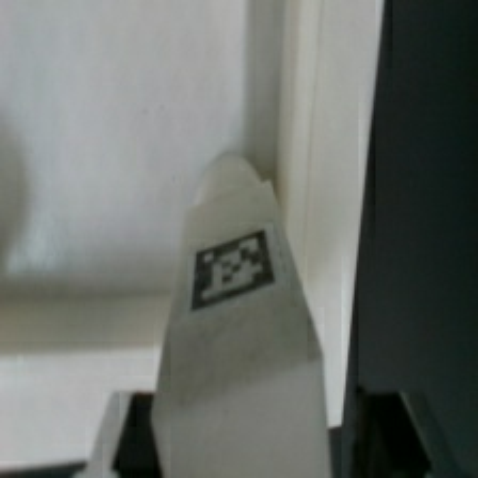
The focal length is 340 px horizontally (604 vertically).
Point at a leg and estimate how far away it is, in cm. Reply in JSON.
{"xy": [235, 278], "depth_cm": 8.4}
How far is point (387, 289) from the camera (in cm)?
16.4
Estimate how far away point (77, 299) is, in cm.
14.4
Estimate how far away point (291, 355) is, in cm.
6.4
